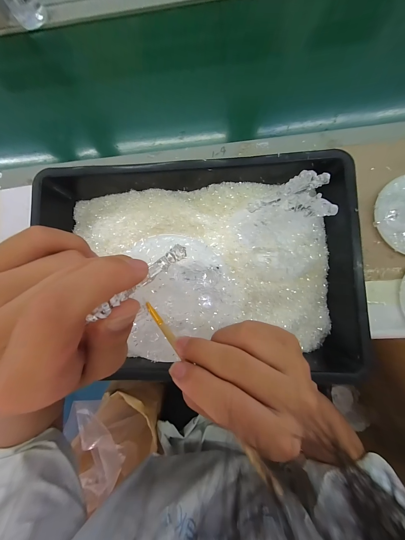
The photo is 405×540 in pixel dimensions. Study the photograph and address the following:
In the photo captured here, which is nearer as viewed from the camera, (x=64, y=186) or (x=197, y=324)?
(x=197, y=324)

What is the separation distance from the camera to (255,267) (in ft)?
0.92

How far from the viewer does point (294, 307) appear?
0.928 feet

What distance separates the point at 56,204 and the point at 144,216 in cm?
13.0

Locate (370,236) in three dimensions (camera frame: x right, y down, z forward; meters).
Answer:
(0.272, -0.053, 0.328)

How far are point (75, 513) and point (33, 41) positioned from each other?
82.3 cm

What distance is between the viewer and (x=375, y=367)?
0.70 metres

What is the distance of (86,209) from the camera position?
1.083 ft

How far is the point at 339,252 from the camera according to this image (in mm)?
259

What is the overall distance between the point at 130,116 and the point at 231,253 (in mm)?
521

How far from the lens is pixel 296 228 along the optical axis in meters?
0.28

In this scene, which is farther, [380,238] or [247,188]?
[380,238]

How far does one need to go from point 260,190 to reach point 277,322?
0.19 metres

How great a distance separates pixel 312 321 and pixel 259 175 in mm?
214

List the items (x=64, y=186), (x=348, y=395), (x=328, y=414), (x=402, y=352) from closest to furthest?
(x=328, y=414) → (x=64, y=186) → (x=402, y=352) → (x=348, y=395)

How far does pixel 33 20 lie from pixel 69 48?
0.06 m

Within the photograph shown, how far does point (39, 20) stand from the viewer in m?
0.41

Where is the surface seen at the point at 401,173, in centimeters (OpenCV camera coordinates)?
(31.6, -15.4, 32.2)

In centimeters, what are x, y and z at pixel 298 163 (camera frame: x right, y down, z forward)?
(12.1, -13.4, 25.6)

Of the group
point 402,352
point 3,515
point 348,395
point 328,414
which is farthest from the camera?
point 348,395

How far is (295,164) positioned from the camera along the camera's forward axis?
257 mm

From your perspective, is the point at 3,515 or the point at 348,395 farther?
the point at 348,395

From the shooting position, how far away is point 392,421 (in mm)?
683
